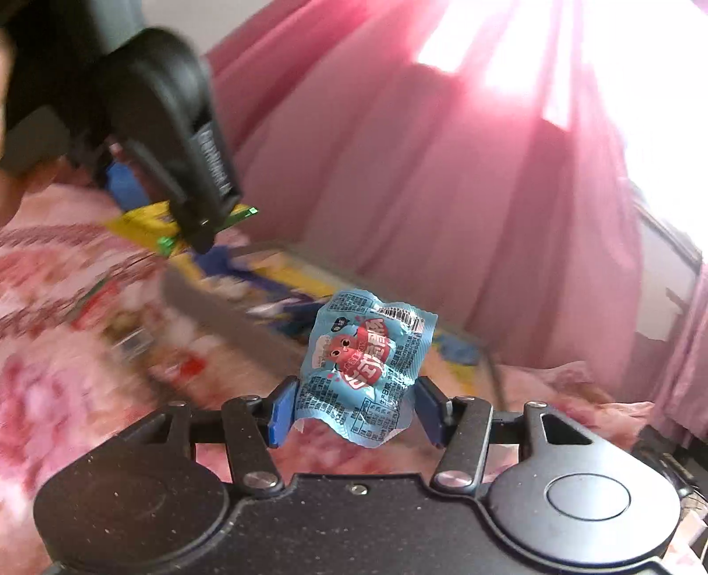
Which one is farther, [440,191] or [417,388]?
[440,191]

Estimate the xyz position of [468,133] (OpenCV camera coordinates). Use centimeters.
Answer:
(21.2, -32.8, 54.6)

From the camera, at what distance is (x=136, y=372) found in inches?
9.06

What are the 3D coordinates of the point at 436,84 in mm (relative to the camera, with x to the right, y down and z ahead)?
(170, -480, 588)

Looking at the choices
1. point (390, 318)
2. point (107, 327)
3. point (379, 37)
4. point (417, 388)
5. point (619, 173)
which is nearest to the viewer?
point (417, 388)

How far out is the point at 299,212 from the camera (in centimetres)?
67.2

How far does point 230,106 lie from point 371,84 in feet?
0.96

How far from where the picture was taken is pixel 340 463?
0.23 metres

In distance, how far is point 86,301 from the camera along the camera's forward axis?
0.25m

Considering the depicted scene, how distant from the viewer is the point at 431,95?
591 mm

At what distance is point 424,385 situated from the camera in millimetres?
124

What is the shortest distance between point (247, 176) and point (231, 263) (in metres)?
0.29

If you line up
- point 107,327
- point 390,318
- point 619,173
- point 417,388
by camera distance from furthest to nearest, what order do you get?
1. point 619,173
2. point 107,327
3. point 390,318
4. point 417,388

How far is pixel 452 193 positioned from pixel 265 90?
1.444ft

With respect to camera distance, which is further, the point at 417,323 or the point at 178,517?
the point at 417,323

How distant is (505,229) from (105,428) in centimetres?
65.4

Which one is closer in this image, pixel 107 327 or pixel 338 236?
pixel 107 327

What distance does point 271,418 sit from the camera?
3.74 inches

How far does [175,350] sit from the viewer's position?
26.2 cm

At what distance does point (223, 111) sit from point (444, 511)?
2.334 feet

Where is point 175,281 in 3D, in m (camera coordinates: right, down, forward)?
(-0.169, -0.022, 0.273)

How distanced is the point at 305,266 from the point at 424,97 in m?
0.46

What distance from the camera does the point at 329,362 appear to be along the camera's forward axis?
141 mm
